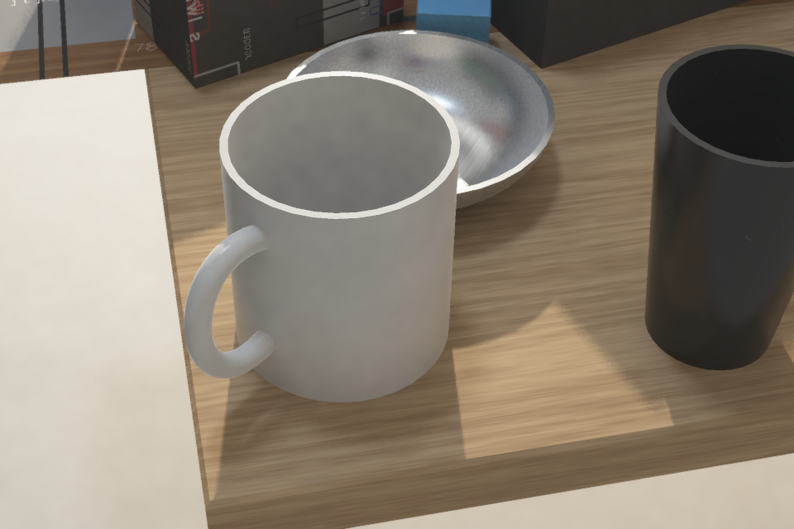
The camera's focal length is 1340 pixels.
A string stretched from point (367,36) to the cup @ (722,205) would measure 23.8 centimeters.
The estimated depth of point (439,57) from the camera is 65.6 centimeters.
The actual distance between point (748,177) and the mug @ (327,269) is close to 14.8 centimeters.
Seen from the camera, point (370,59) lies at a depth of 65.4 centimeters.
